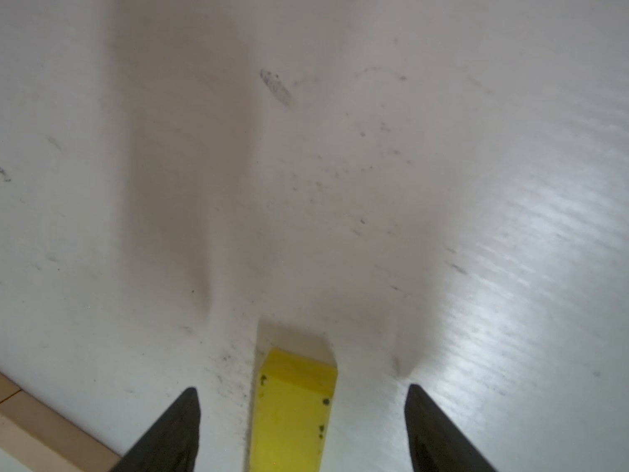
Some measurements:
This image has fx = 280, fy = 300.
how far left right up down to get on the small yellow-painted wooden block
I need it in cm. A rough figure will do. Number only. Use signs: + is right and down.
[+0, +2]
